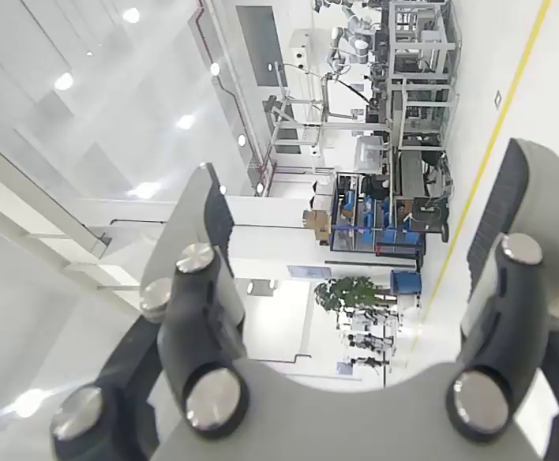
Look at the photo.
What depth would a depth sensor at the camera report for the surface at (103, 244)? Measure in m. No need to be exact. Use a full sentence.
=> The camera depth at the surface at (103, 244) is 5.1 meters.
Need to know the nearer one: the surface at (71, 40) or the surface at (268, 54). Use a full sentence.
=> Between the surface at (71, 40) and the surface at (268, 54), the one more in the foreground is the surface at (71, 40).
Looking at this photo, is the surface at (187, 12) or the surface at (541, 77) farther from where the picture was taken? Use a full sentence.
=> Depth comparison of the surface at (187, 12) and the surface at (541, 77): the farther is the surface at (187, 12).
